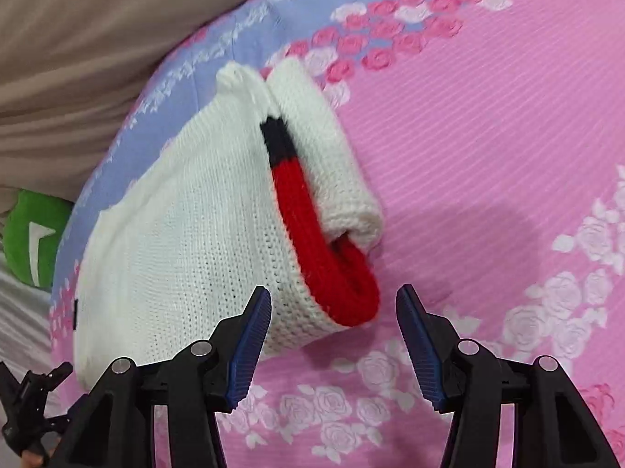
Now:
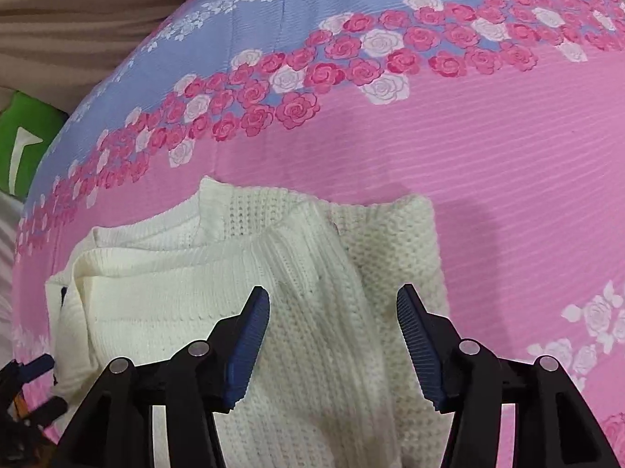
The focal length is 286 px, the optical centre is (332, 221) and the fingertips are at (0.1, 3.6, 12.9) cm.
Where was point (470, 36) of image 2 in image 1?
[395, 26]
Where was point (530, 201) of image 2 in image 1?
[486, 149]
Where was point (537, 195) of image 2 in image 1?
[491, 140]
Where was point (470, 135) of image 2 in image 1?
[412, 112]
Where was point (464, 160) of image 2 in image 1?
[411, 135]
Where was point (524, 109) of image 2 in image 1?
[458, 70]
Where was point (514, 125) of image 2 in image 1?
[451, 88]
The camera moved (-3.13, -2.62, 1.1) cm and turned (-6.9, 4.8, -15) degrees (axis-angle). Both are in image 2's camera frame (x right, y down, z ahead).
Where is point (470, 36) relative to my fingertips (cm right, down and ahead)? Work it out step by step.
Same point in image 1: (395, 26)
Lens distortion: too large to triangulate
Depth by eye ≈ 19.1 cm
Right of the camera ≈ 12.2 cm
Down from the camera ≈ -16.3 cm
From the fingertips = (right, down, depth) - fingertips = (12.2, -16.3, 19.1) - (0.1, 3.6, 12.9) = (12.1, -19.9, 6.2) cm
Between the fingers? no
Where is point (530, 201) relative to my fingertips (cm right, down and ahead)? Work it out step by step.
Same point in image 1: (486, 149)
Lens distortion: too large to triangulate
Depth by eye ≈ 14.6 cm
Right of the camera ≈ 12.2 cm
Down from the camera ≈ -1.2 cm
From the fingertips = (right, down, depth) - fingertips = (12.2, -1.2, 14.6) - (0.1, 3.6, 12.9) = (12.1, -4.8, 1.7) cm
Between the fingers? no
